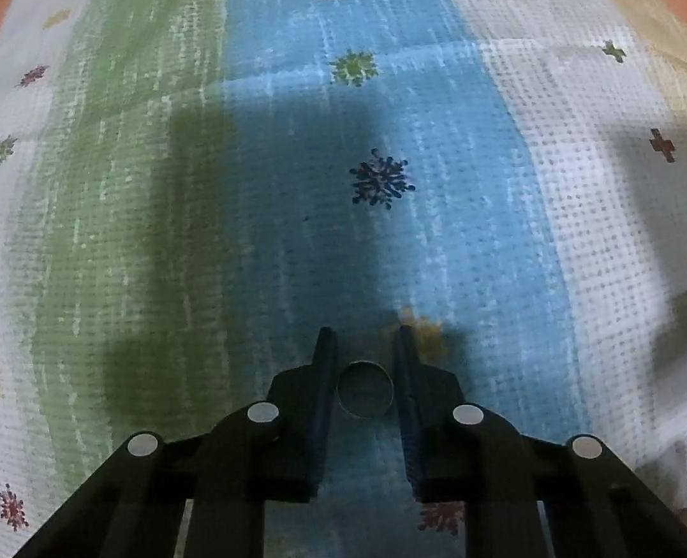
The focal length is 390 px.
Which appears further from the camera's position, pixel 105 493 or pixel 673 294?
pixel 673 294

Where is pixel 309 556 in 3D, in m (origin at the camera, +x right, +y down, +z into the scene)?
(-0.012, 0.093, 0.106)

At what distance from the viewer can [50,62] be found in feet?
0.522

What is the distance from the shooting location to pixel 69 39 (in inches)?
6.43

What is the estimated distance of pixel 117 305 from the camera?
12.7 cm

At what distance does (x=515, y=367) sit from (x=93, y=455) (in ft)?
0.505

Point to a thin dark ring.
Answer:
(366, 387)

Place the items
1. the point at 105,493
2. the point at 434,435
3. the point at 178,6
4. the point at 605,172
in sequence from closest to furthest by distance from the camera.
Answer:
the point at 105,493, the point at 434,435, the point at 605,172, the point at 178,6

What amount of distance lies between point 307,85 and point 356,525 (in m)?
0.166

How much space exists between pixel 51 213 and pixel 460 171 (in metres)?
0.172

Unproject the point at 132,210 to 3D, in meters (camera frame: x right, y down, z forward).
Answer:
(-0.083, -0.025, 0.136)

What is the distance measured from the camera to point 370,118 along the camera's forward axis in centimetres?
14.3

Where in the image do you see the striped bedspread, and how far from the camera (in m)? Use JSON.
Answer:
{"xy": [205, 156], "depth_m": 0.143}

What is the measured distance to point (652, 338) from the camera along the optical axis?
0.119 m

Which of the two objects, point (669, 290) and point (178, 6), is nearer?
point (669, 290)

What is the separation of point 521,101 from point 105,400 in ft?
0.661

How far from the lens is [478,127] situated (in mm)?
140

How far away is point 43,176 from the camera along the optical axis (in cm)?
14.0

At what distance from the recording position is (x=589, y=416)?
0.116m
